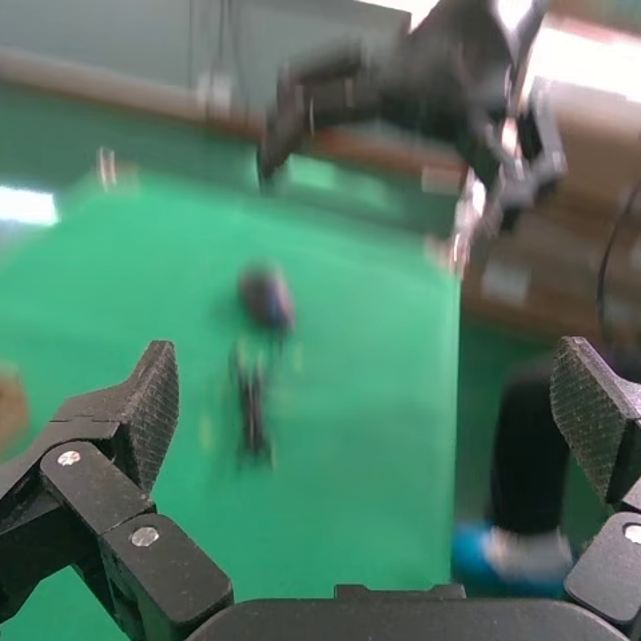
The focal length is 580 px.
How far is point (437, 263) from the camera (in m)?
0.616
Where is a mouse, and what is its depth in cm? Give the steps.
Location: (263, 290)
Edges: (241, 299), (291, 299)
Size in pixels = 291 - 241 = 50 px
Physical size ≈ 4.7 cm
Distance from the camera = focal length * physical size / size in pixels = 580 * 4.7 / 50 = 54.5 cm
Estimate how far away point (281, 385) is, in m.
0.477
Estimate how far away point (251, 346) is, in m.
0.500
